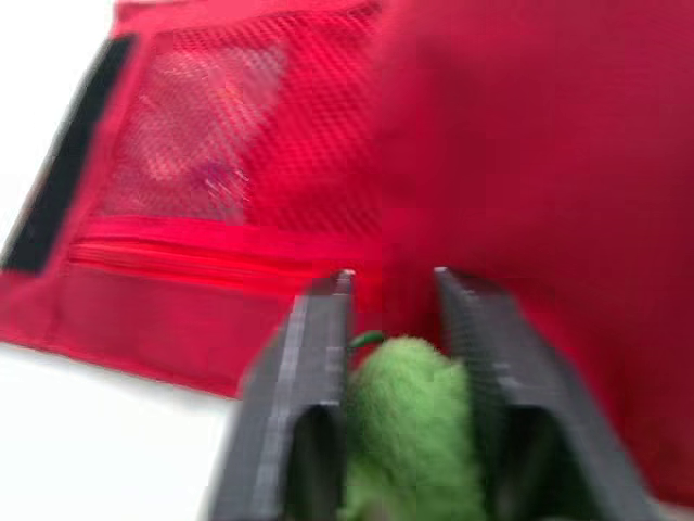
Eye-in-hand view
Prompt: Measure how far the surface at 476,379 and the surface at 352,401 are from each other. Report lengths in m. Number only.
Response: 0.023

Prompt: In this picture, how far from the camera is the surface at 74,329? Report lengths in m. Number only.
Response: 0.155

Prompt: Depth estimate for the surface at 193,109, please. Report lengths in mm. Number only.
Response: 161

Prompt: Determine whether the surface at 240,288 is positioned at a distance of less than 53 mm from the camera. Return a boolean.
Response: False

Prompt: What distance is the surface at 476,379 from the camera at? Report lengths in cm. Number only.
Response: 6.6

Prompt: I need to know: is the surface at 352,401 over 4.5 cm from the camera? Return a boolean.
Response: True

